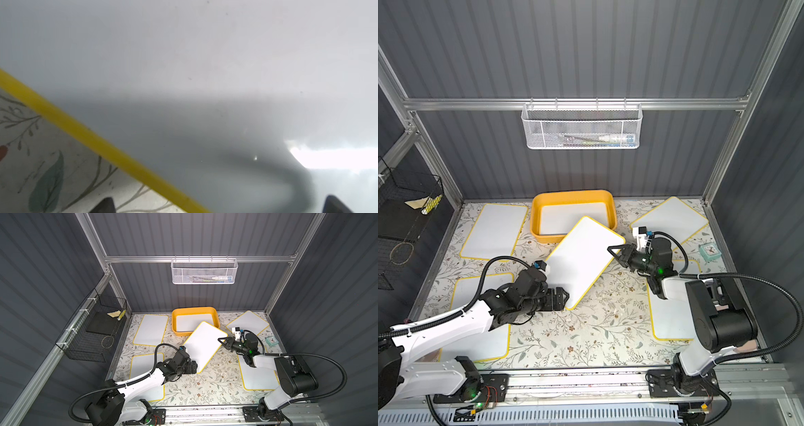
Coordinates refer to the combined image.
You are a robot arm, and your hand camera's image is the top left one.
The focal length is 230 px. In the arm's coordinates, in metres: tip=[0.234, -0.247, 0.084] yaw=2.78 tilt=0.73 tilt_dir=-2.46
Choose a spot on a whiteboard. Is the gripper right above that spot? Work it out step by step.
Whiteboard: at (209, 16)
Where the gripper would land: (177, 171)
Gap right in the picture ≈ -0.008 m (measured parallel to the ground, though from here the point appears right of the landing spot)
Gap up in the picture ≈ 0.073 m
Picture right, in the arm's axes = (cos(yaw), sin(yaw)) = (cos(2.78), sin(2.78)) = (-0.935, 0.354)
Picture up, in the arm's axes = (-sin(yaw), cos(yaw)) = (-0.354, -0.935)
Move = gap right · picture right + gap up · picture up = -0.008 · (-0.935, 0.354) + 0.073 · (-0.354, -0.935) = (-0.018, -0.071) m
New position = tip + move = (0.234, -0.247) + (-0.018, -0.071) = (0.216, -0.318) m
Length of the move = √((-0.018)² + (-0.071)²) = 0.073 m
Lined up (within 0.02 m)? 0.073 ≥ 0.02, so no
